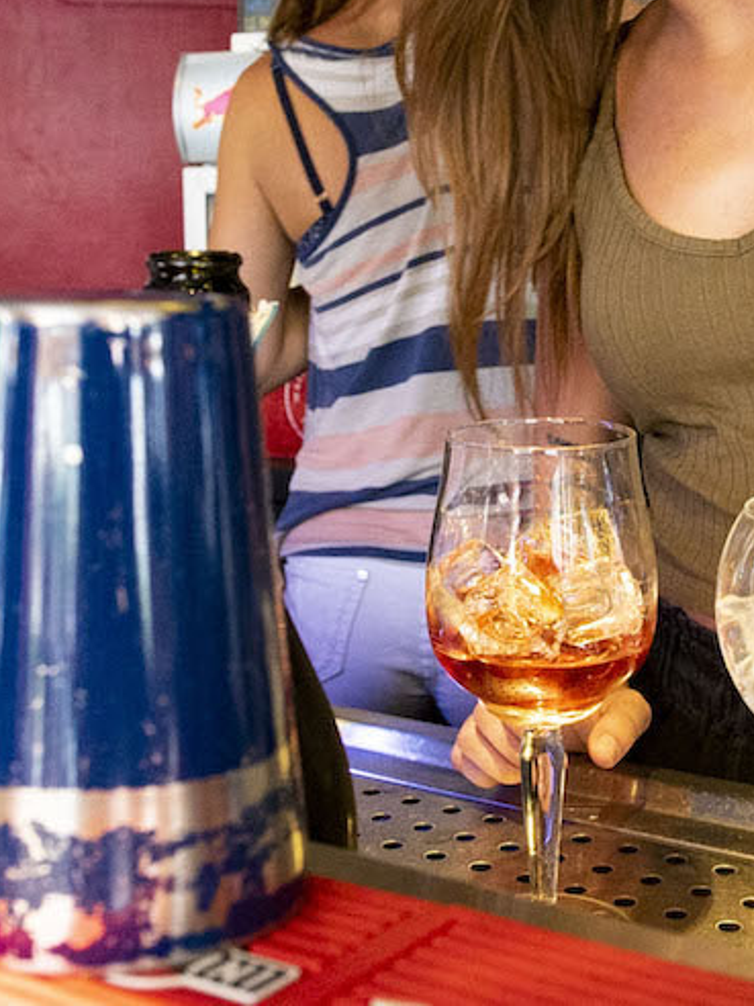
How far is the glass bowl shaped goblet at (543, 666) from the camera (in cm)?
78.1
